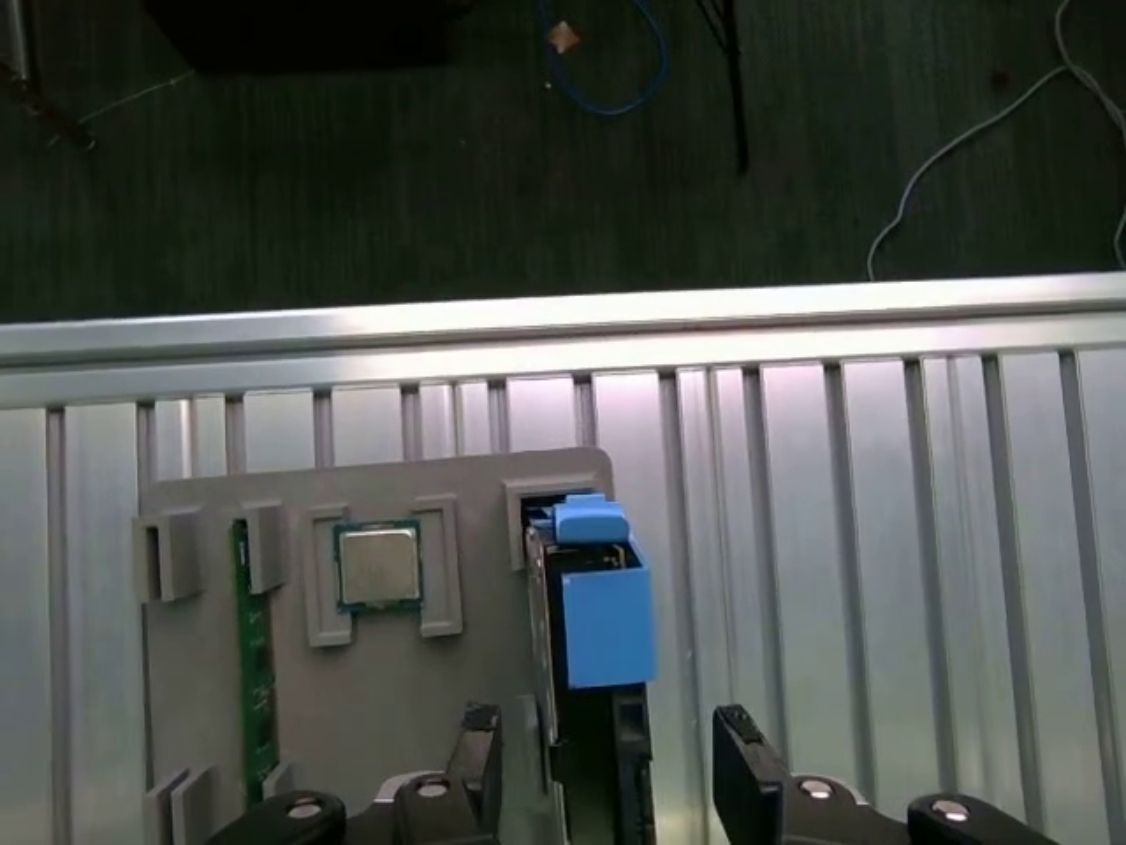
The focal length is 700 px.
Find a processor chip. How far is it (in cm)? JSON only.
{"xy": [377, 553], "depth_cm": 29.0}
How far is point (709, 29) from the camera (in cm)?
120.3
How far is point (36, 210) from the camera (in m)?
1.107
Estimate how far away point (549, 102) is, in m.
1.173
